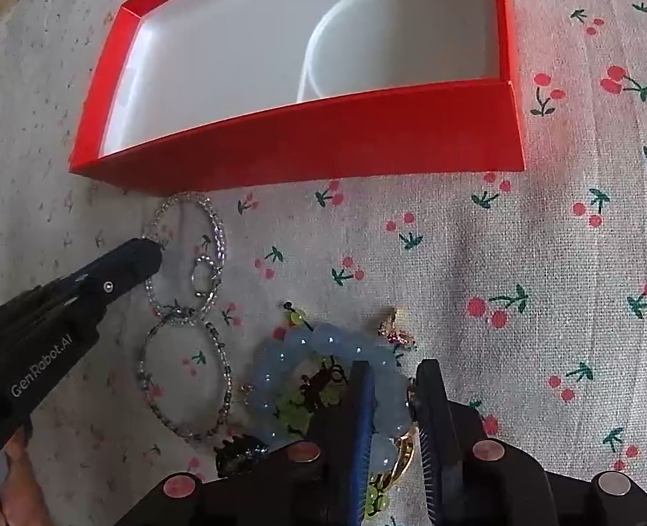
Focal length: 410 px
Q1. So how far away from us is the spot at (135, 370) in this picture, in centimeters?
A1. Approx. 19.8 cm

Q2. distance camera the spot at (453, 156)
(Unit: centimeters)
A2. Approx. 11.2 cm

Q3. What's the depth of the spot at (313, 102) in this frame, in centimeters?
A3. Approx. 9.1 cm

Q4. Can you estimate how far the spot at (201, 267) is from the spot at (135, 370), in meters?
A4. Approx. 0.073 m

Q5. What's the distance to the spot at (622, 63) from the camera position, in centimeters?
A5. Approx. 9.9 cm

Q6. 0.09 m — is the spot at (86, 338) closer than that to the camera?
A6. No

